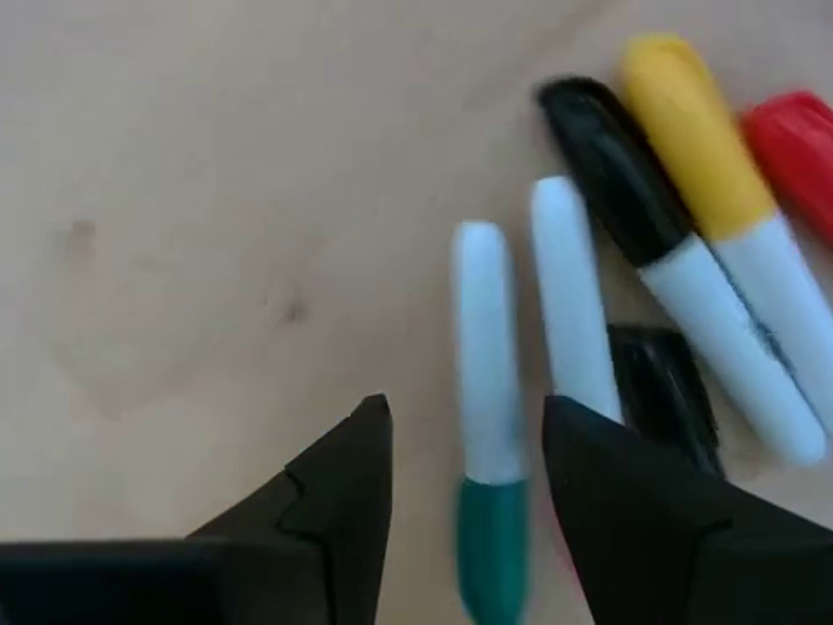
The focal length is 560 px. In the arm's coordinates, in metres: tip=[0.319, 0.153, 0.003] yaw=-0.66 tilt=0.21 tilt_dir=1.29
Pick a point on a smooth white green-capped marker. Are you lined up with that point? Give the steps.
Smooth white green-capped marker: at (493, 546)
Going straight down, the gripper lands at: (462, 412)
Offset right in the picture ≈ 0.006 m
Offset up in the picture ≈ -0.027 m
Picture right, in the arm's axes = (cos(yaw), sin(yaw)) = (cos(-0.66), sin(-0.66)) = (0.790, -0.613)
Picture up, in the arm's axes = (-sin(yaw), cos(yaw)) = (0.613, 0.790)
Move = offset right × picture right + offset up × picture up = 0.006 × (0.790, -0.613) + (-0.027) × (0.613, 0.790) = (-0.012, -0.025) m
New position = tip + move = (0.319, 0.153) + (-0.012, -0.025) = (0.307, 0.128) m
Distance to move = √((-0.012)² + (-0.025)²) = 0.028 m
Lined up (within 0.02 m)? 0.028 ≥ 0.02, so no
